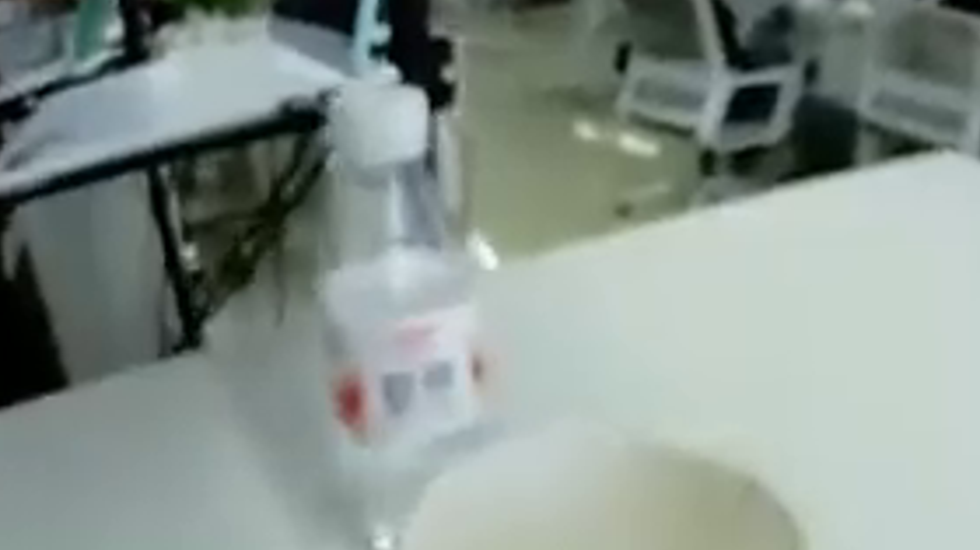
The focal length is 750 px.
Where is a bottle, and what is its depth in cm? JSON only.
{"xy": [397, 292], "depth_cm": 22.8}
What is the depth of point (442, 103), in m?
0.597
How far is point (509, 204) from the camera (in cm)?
286.9
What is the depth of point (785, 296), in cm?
49.4
